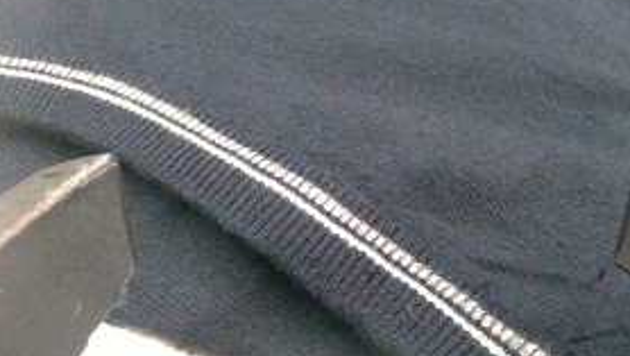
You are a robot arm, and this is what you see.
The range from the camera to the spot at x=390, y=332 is 13 cm.
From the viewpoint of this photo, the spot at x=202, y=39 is 21 cm away.
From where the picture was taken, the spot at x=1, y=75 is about 18 cm away.
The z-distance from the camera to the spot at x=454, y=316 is 11 cm.
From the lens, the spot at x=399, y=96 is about 20 cm away.
